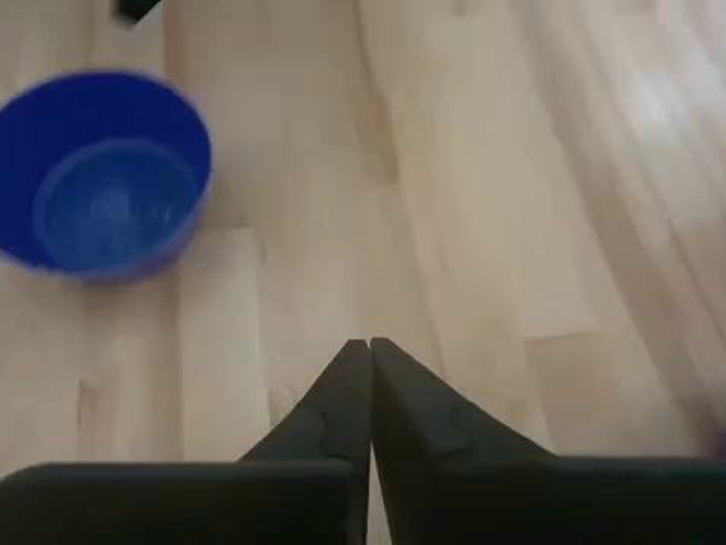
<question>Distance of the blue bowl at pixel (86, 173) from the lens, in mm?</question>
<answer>approximately 275 mm</answer>
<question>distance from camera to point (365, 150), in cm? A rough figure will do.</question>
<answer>approximately 31 cm</answer>
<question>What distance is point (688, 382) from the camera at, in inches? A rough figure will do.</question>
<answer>approximately 11 in</answer>
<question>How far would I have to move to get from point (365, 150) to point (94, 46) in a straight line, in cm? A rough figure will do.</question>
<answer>approximately 20 cm</answer>
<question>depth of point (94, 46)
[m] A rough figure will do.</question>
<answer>approximately 0.32 m</answer>
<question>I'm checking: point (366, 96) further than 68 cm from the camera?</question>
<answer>no</answer>
